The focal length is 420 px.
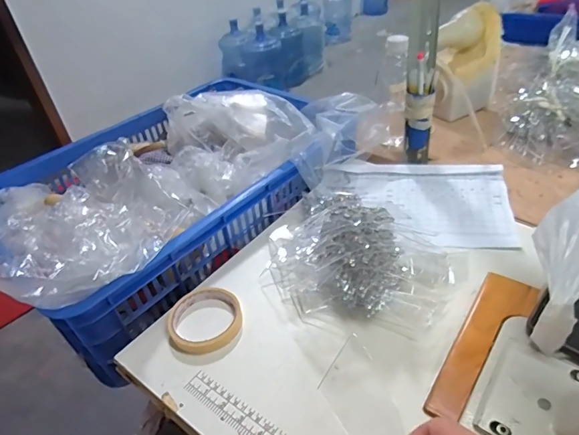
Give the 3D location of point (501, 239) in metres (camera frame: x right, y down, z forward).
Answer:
(0.296, 0.030, 0.591)

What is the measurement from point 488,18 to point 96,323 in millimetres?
862

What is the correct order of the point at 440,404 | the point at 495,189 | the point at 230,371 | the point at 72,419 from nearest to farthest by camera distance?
the point at 440,404 < the point at 230,371 < the point at 495,189 < the point at 72,419

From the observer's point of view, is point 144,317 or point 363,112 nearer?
point 144,317

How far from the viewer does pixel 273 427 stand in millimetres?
417

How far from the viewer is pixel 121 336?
1.835ft

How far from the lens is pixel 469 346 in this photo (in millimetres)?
450

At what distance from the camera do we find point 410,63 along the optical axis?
643 mm

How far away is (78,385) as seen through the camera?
1.273 metres

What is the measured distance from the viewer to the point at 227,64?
2.700 m

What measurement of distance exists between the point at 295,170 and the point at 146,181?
0.234 meters

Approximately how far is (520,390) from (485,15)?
717mm

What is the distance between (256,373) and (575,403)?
305 mm

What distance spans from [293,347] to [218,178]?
0.330m

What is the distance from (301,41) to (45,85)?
1.506 meters

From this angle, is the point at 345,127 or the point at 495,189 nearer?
the point at 495,189

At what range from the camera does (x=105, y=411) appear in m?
1.214

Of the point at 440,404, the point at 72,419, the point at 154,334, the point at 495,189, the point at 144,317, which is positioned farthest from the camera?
the point at 72,419

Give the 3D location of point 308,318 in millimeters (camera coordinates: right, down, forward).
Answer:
(23, 123, 517)

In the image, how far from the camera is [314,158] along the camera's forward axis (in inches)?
28.06

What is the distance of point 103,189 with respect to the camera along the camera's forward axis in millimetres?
585

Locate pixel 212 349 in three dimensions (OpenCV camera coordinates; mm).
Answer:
(-89, 152, 489)
